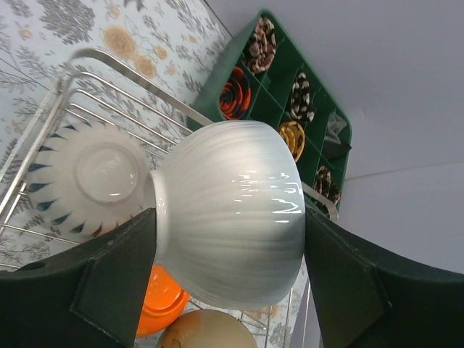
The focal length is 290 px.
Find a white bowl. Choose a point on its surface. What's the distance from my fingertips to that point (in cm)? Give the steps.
Where the fingertips would meet: pixel (229, 213), depth ≈ 14.9 cm
White bowl: pixel (89, 170), depth ≈ 23.7 cm
Ahead = object depth - fingertip depth = 23.7 - 14.9 = 8.8 cm
Right of the fingertips ≈ -11.8 cm
Down from the fingertips ≈ -2.5 cm
Straight-line distance = √(ahead² + right² + down²) = √(8.8² + (-11.8)² + (-2.5)²) = 14.9 cm
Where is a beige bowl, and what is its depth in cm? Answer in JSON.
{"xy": [205, 328], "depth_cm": 27.4}
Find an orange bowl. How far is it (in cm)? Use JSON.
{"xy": [167, 300], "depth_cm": 26.4}
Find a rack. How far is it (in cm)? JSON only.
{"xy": [69, 109], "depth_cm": 30.7}
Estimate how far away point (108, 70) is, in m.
0.341
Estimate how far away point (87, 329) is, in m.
0.076
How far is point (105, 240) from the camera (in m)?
0.097
